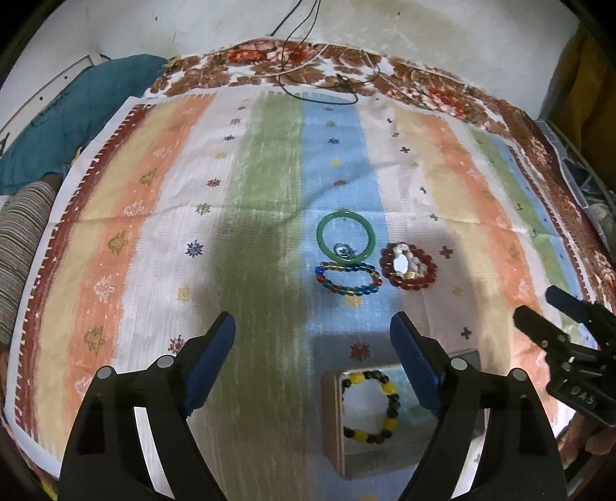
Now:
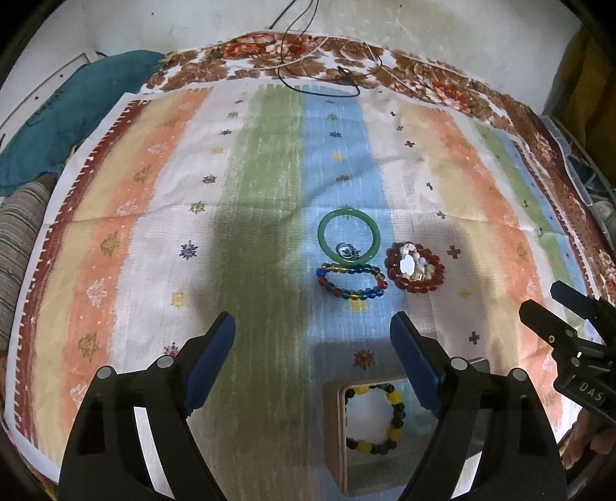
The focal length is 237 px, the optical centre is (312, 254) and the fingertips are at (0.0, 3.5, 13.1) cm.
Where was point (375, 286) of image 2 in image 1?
[370, 284]
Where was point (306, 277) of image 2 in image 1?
[305, 275]
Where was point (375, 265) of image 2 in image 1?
[370, 264]
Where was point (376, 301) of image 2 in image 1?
[371, 297]
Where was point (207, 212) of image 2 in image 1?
[212, 214]
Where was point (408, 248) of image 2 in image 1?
[402, 248]
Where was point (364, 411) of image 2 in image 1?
[360, 401]
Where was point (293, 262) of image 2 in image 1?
[293, 261]
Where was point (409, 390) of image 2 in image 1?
[404, 383]
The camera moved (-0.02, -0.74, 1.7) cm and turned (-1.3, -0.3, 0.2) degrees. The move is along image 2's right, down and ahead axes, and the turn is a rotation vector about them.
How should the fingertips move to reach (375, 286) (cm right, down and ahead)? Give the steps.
Match in image 1: (370, 284)
Lens distortion: small
Without the rotation = (370, 284) rotated by (1.3, 0.3, -0.2) degrees = (371, 278)
Shift in y = 278 − 286 = -8 px, too small to triangulate
Depth ≈ 24.9 cm
Right of the camera ≈ 6.8 cm
Down from the camera ≈ 3.6 cm
From the fingertips = (right, down, depth) − fingertips = (6.8, 3.6, 24.9) − (0.0, 3.5, 13.1) = (6.8, 0.1, 11.8) cm
Between the fingers? no
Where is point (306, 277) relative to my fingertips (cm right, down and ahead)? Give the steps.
Match in image 1: (305, 275)
Lens distortion: small
Without the rotation = (305, 275) rotated by (1.3, 0.3, -0.2) degrees = (306, 270)
Shift in y = 270 − 277 = -7 px, too small to triangulate
Depth ≈ 24.6 cm
Right of the camera = (x − centre x) × depth ÷ focal length = (306 − 312) × 24.6 ÷ 237 = -0.6 cm
Down from the camera = (y − centre y) × depth ÷ focal length = (277 − 254) × 24.6 ÷ 237 = 2.4 cm
From the fingertips = (right, down, depth) − fingertips = (-0.6, 2.4, 24.6) − (0.0, 3.5, 13.1) = (-0.6, -1.1, 11.5) cm
Between the fingers? no
